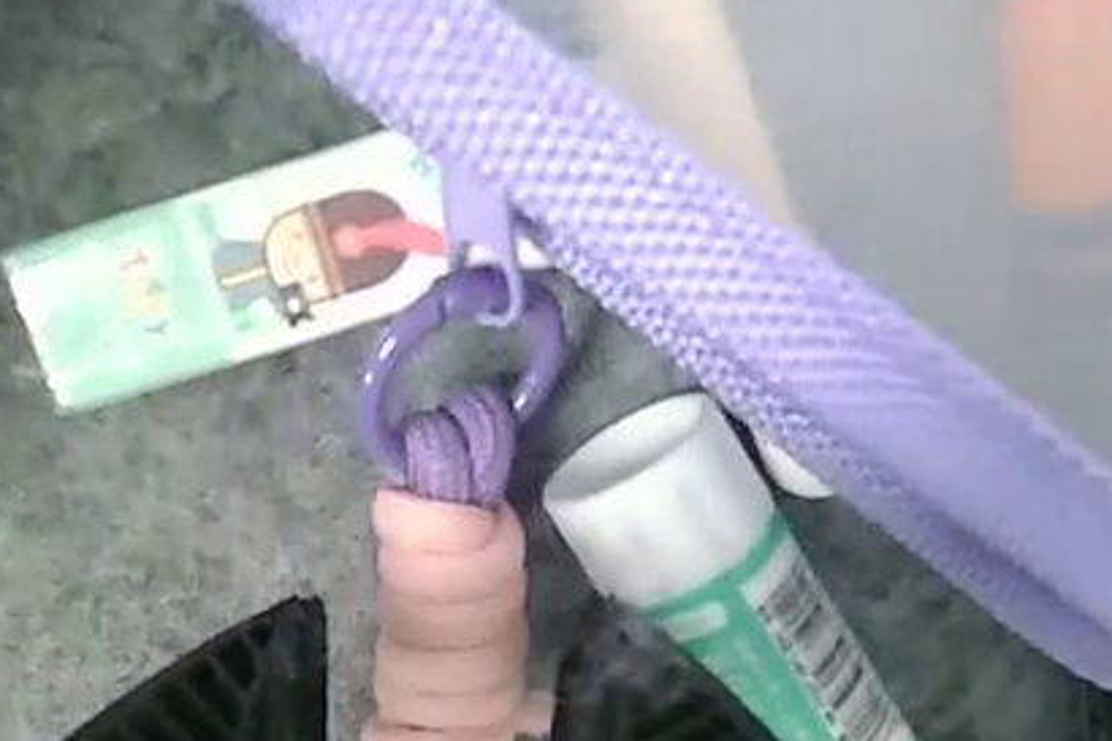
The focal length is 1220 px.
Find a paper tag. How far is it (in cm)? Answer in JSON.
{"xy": [299, 251], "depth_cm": 11.3}
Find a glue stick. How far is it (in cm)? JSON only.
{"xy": [660, 506], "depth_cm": 11.6}
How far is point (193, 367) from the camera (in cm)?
11.5
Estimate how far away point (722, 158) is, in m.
0.126
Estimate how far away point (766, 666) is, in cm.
11.9
